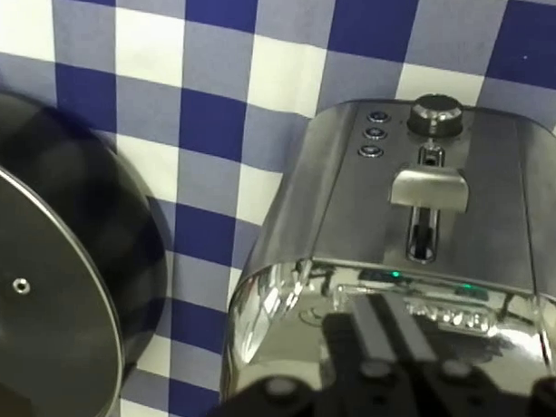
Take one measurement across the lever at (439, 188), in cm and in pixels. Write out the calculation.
Actual span ≈ 2.8 cm
Edge pixels: (392, 184), (468, 191)
Span in the image = √((468 - 392)² + (191 - 184)²) = 76 px
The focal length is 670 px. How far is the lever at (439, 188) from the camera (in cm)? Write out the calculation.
Distance from the camera = focal length · actual span / span in the image = 670 · 2.8 / 76 = 24.7 cm
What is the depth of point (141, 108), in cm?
43.6
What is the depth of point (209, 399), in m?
0.55
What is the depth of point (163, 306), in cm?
48.2
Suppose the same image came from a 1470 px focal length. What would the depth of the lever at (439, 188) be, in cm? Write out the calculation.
Distance from the camera = focal length · actual span / span in the image = 1470 · 2.8 / 76 = 54.2 cm
